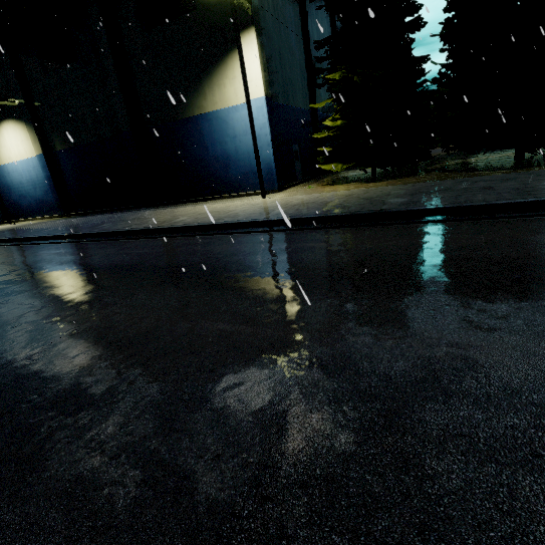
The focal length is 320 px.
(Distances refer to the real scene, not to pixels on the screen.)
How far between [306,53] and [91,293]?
25736 mm

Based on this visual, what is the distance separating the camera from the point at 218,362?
3.51 meters

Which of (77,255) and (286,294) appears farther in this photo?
(77,255)

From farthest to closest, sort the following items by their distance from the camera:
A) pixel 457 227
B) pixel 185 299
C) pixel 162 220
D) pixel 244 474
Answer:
pixel 162 220
pixel 457 227
pixel 185 299
pixel 244 474

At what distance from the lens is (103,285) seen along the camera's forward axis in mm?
6892

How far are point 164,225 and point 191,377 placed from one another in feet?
32.3

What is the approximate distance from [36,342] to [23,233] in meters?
16.6

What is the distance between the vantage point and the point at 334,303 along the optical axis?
440cm

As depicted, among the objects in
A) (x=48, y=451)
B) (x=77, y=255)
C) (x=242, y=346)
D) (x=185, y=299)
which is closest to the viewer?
(x=48, y=451)

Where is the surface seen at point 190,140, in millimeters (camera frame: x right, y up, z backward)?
(-5304, 8572, -20502)

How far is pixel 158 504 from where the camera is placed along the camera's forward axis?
83.6 inches

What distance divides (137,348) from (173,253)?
497cm

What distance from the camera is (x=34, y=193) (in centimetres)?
2877

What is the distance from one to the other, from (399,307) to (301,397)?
6.28ft

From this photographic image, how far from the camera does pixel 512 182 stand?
9.46 m

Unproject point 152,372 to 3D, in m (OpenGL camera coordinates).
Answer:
(-1.30, -1.09, -3.53)

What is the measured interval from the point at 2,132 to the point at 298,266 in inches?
1351

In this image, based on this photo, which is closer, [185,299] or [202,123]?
[185,299]

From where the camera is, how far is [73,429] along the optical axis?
2901 millimetres

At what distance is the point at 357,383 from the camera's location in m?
2.87

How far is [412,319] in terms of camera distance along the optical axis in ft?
12.2

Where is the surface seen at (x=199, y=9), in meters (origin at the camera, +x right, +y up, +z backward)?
(-4.05, 14.57, -17.32)

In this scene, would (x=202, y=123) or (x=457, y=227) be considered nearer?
(x=457, y=227)
